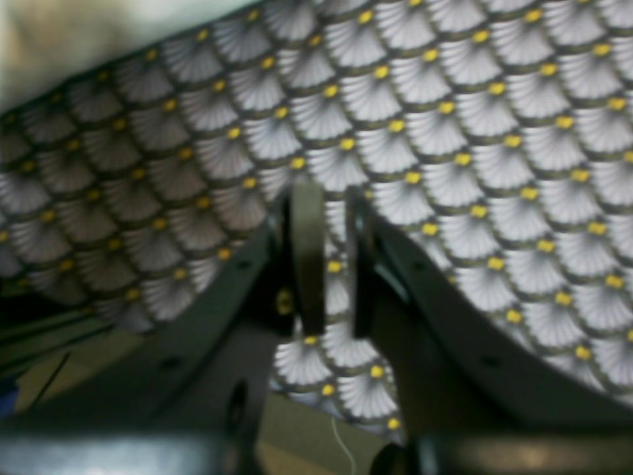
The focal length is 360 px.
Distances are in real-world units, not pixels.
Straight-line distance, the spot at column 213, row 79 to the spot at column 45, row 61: 81mm.
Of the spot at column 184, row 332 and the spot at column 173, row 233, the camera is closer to the spot at column 184, row 332.
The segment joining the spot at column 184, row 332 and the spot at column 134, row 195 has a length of 156mm.
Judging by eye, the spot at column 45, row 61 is 185mm from the camera.
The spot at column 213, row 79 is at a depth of 193mm.
